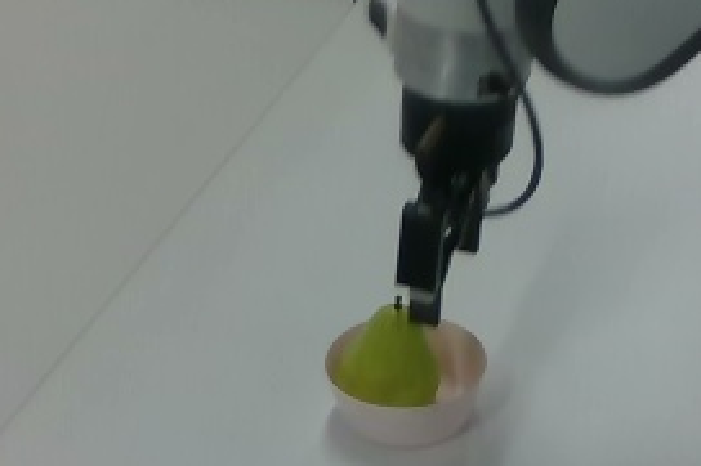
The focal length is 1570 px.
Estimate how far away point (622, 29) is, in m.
0.814
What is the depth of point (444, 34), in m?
0.931
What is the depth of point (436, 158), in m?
0.993
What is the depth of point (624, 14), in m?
0.809
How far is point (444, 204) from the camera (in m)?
1.006
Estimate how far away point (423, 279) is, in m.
1.010
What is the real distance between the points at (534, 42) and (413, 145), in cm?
16.4
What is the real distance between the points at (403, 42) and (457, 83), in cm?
4.3
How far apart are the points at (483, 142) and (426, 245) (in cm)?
7.3
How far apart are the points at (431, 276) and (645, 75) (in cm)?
21.9
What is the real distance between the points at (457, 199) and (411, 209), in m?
0.045
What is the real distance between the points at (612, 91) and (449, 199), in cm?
16.9
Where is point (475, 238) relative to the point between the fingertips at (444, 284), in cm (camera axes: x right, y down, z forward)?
2.4, -3.4, 2.1
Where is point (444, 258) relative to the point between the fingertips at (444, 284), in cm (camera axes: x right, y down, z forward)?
-0.6, -1.4, -7.3
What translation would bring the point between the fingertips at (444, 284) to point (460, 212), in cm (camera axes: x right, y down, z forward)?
0.4, -4.4, -7.4
